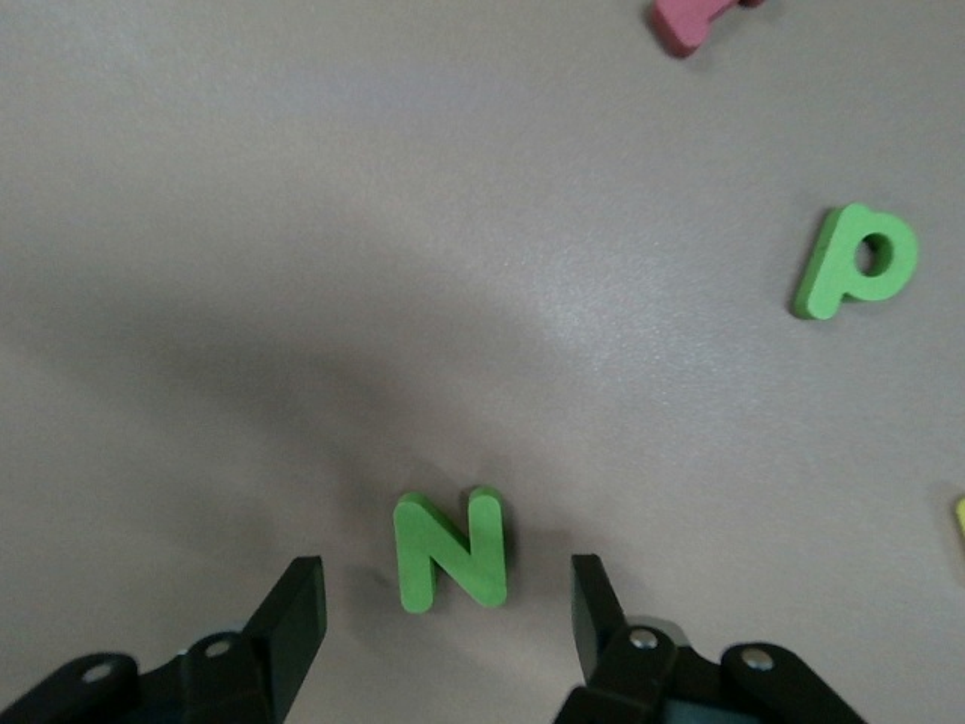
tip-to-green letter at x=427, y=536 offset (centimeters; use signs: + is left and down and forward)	[0.5, -1.5, -0.6]
